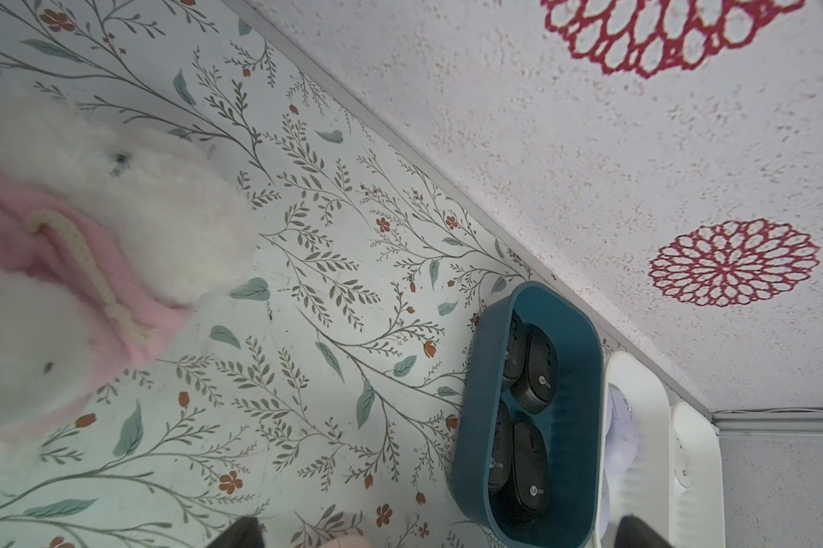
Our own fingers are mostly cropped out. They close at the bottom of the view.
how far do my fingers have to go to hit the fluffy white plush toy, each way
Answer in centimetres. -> 15.4 centimeters left, 5.0 centimeters up, 10.5 centimeters forward
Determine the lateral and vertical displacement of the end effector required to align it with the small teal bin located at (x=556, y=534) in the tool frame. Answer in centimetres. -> 11.6 centimeters right, 26.4 centimeters down
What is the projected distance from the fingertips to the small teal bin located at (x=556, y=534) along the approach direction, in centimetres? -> 18.7 centimeters
